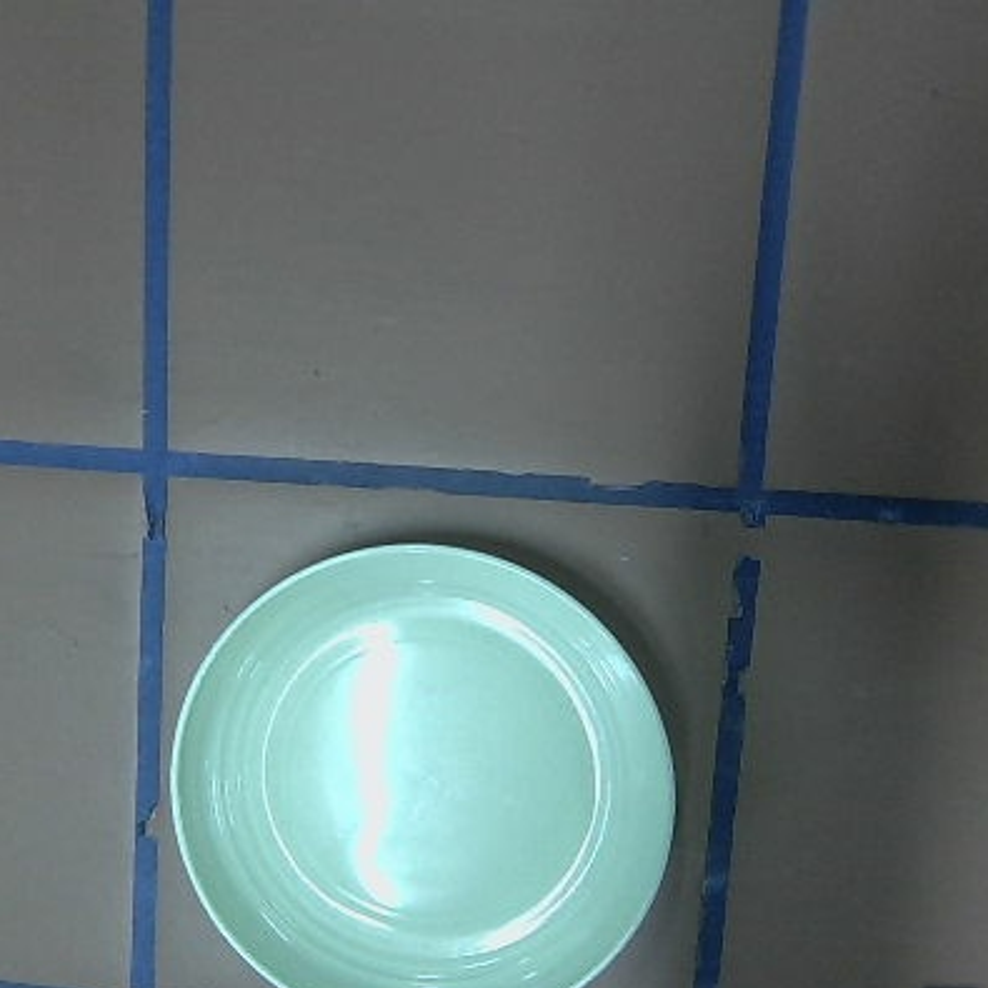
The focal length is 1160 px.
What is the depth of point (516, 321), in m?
0.454
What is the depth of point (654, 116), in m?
0.438
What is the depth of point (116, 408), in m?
0.475
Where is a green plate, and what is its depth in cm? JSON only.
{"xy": [421, 791], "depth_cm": 48.2}
